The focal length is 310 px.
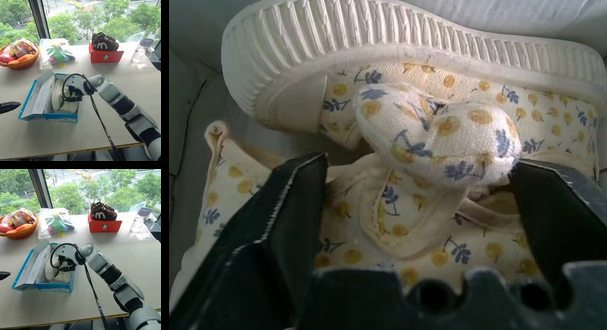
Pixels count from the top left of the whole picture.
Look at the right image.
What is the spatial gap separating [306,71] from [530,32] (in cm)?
9.4

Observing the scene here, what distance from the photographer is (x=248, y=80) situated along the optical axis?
10.2 centimetres

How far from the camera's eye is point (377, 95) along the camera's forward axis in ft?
0.30

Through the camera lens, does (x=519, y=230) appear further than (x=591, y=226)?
Yes

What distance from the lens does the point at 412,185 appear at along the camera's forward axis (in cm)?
8.5

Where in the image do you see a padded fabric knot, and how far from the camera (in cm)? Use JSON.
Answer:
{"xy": [435, 137], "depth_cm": 7.7}

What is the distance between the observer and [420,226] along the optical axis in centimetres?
9.2

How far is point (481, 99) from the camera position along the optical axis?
11.7cm

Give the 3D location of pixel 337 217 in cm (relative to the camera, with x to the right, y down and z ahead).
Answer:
(-1.6, 1.7, 9.9)

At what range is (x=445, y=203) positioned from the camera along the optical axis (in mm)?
85

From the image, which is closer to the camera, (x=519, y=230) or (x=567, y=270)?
(x=567, y=270)

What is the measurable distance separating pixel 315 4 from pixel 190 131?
0.09 m

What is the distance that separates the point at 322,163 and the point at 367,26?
0.155 ft

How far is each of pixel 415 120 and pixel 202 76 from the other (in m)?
0.12

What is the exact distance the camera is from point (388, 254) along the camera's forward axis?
3.72 inches

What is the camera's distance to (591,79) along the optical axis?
129 mm

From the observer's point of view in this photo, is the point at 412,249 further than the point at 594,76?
No

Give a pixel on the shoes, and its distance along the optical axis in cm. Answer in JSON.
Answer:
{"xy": [408, 150], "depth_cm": 7.5}

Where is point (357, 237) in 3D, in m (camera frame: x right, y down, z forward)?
(-0.009, 0.023, 0.097)
